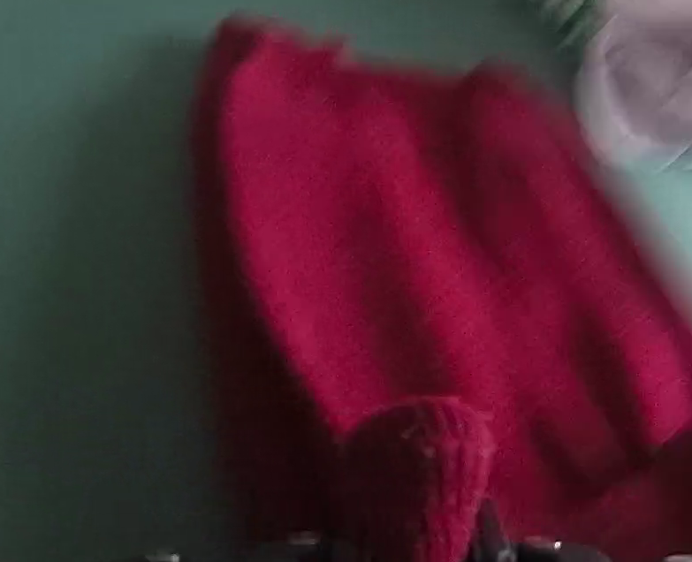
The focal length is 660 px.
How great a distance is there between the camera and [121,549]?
0.549ft

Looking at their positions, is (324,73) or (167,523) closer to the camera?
(167,523)

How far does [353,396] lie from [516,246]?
123 mm

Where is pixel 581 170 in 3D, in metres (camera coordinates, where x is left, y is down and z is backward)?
(-0.129, -0.064, -0.353)

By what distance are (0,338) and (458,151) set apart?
234 millimetres

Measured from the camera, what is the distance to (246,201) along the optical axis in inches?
9.37

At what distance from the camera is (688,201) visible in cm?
42.9

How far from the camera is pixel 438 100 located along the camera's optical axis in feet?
1.23

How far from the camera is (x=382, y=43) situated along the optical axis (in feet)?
1.47

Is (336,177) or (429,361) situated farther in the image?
(336,177)

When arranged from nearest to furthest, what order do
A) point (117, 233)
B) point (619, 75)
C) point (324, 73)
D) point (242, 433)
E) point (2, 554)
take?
point (2, 554)
point (242, 433)
point (117, 233)
point (324, 73)
point (619, 75)

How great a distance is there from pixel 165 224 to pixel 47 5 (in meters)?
0.22

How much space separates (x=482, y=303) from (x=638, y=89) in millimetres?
324

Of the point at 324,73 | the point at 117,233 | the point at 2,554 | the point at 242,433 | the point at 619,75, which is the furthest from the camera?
the point at 619,75

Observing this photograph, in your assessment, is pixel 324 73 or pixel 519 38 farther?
pixel 519 38

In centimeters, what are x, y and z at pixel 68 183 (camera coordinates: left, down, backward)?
(11.7, -4.3, -26.2)

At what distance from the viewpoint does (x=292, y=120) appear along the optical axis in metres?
0.29

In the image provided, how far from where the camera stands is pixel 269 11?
435mm

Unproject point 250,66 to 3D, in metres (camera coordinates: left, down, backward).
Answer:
(0.048, -0.103, -0.310)

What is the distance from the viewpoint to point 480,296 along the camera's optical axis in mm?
256

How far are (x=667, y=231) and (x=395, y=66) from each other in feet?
0.67

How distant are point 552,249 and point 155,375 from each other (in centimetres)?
17.8

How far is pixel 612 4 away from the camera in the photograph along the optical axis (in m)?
0.50
